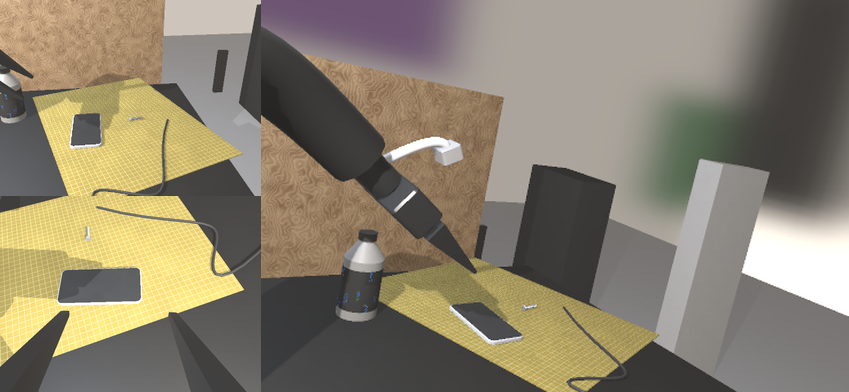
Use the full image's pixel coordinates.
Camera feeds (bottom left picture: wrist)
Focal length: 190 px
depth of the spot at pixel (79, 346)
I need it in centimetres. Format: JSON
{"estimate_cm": 29.8}
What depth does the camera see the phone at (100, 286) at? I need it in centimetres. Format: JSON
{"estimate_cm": 33.6}
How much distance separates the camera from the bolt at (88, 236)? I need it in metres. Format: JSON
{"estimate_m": 0.387}
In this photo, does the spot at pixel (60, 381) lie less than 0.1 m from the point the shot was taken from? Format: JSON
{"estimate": false}
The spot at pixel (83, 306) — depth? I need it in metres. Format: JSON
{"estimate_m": 0.329}
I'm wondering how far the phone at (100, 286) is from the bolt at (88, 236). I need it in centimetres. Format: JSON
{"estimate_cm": 12.3}
